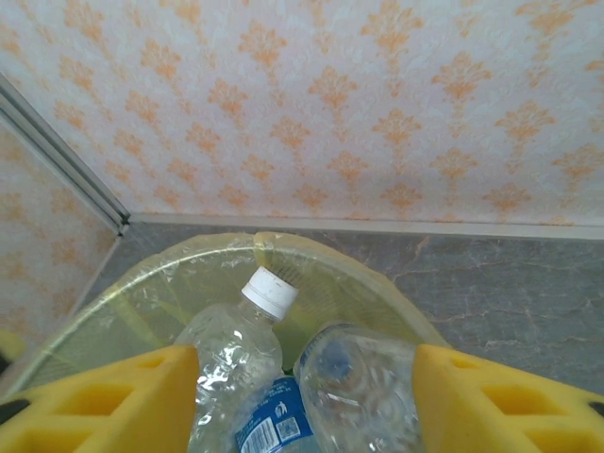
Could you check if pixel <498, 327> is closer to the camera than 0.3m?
no

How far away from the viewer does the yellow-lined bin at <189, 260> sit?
Maybe 0.241m.

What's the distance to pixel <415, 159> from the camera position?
Close to 0.494m.

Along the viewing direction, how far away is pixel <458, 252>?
That's 0.512m.

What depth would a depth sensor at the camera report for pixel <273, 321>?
It's roughly 0.223m from the lens.

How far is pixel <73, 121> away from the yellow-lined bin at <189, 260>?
I get 0.499m.

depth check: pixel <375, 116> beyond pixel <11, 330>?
no

